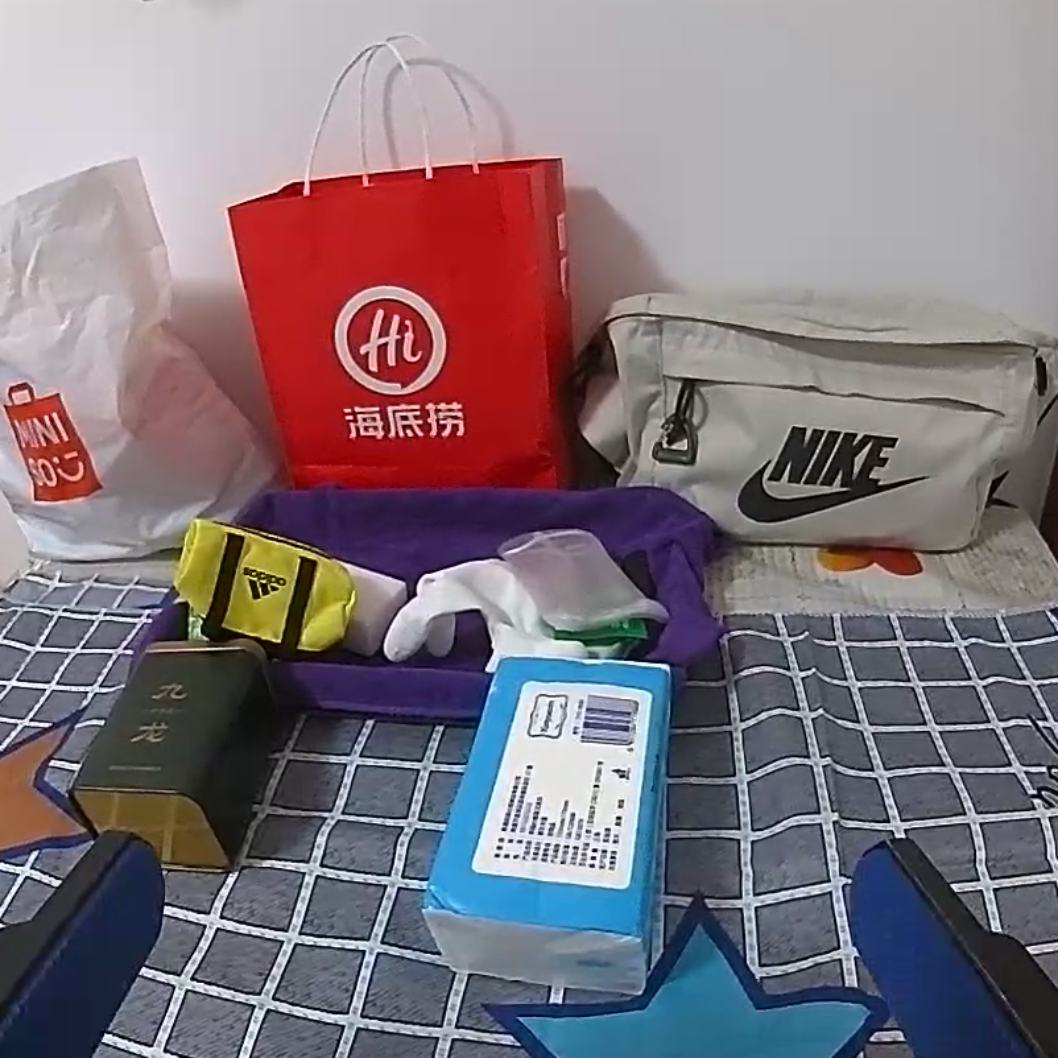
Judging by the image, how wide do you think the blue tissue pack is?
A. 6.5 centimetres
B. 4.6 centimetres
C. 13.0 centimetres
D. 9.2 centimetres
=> D
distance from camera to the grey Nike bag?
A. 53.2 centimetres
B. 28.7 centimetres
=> A
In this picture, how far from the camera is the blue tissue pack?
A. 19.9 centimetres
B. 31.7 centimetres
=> B
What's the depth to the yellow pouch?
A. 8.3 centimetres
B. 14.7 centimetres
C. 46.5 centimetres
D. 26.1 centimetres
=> C
